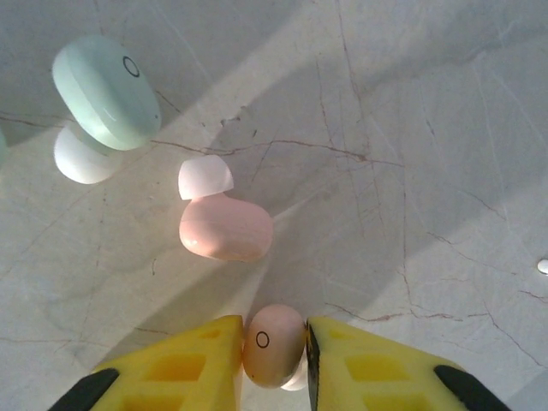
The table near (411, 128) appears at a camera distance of 4 in.
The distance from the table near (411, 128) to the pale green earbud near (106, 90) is 3 in.
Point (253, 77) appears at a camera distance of 3 in.
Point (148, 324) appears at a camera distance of 3 in.
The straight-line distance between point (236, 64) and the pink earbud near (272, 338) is 3 in.
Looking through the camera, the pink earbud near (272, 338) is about 3 in away.
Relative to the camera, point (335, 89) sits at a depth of 3 in.
